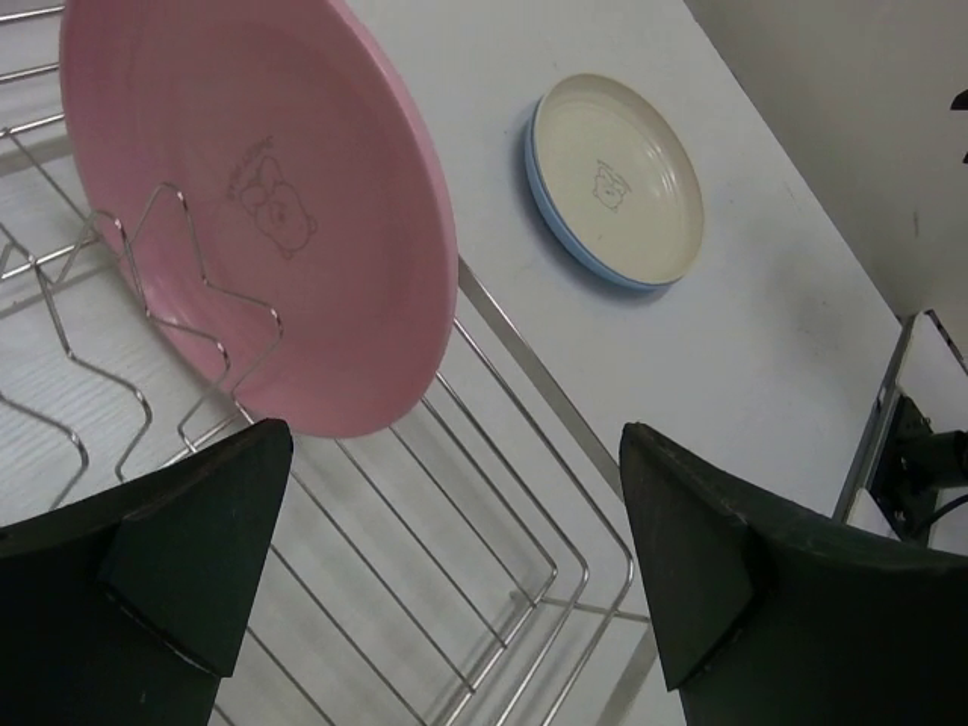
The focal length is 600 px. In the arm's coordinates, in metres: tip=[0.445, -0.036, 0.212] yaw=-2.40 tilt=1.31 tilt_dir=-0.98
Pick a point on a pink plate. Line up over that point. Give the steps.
Pink plate: at (269, 109)
Where the gripper would land: (266, 523)
Error right in the image ~ -0.051 m
Error up in the image ~ 0.125 m
Image right, in the arm's axes = (cos(yaw), sin(yaw)) = (cos(-2.40), sin(-2.40)) = (-0.737, -0.675)
Image up, in the arm's axes = (-sin(yaw), cos(yaw)) = (0.675, -0.737)
Move = error right * image right + error up * image up = -0.051 * (-0.737, -0.675) + 0.125 * (0.675, -0.737) = (0.122, -0.058) m
Goal = tip + move = (0.445, -0.036) + (0.122, -0.058) = (0.567, -0.094) m
Distance to move = sqrt(0.122**2 + (-0.058)**2) = 0.135 m
Lined up already (within 0.02 m)? 0.135 >= 0.02, so no
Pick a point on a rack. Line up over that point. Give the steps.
Rack: at (448, 575)
Where the gripper would land: (266, 523)
Error right in the image ~ 0.109 m
Error up in the image ~ -0.021 m
Image right, in the arm's axes = (cos(yaw), sin(yaw)) = (cos(-2.40), sin(-2.40)) = (-0.737, -0.675)
Image up, in the arm's axes = (-sin(yaw), cos(yaw)) = (0.675, -0.737)
Move = error right * image right + error up * image up = 0.109 * (-0.737, -0.675) + (-0.021) * (0.675, -0.737) = (-0.095, -0.058) m
Goal = tip + move = (0.445, -0.036) + (-0.095, -0.058) = (0.350, -0.094) m
Distance to move = sqrt((-0.095)**2 + (-0.058)**2) = 0.111 m
Lined up already (within 0.02 m)? 0.111 >= 0.02, so no
